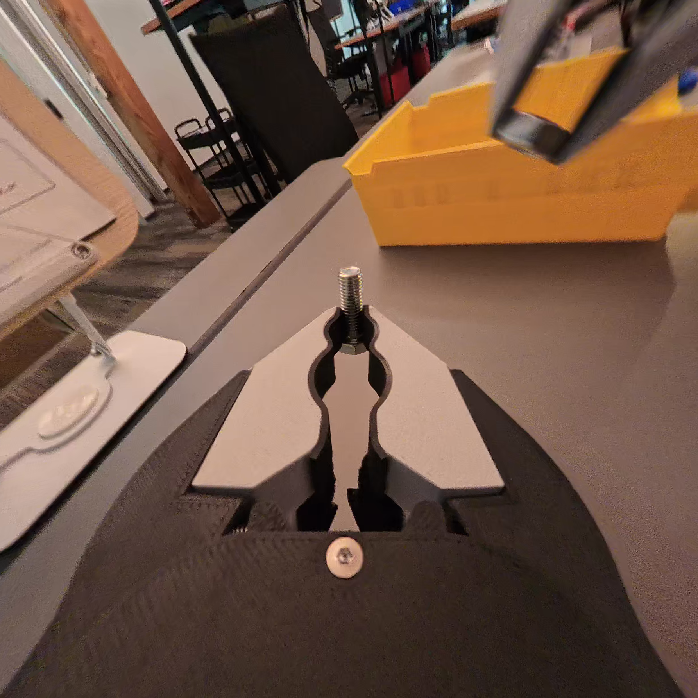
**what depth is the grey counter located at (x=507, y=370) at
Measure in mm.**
roughly 224 mm

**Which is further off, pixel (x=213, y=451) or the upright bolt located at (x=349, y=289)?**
the upright bolt located at (x=349, y=289)

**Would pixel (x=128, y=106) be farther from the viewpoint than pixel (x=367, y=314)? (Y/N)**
Y

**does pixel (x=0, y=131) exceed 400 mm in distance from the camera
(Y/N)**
N

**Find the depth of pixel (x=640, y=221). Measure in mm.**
roughly 251 mm

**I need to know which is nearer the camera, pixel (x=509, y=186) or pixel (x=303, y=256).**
pixel (x=509, y=186)

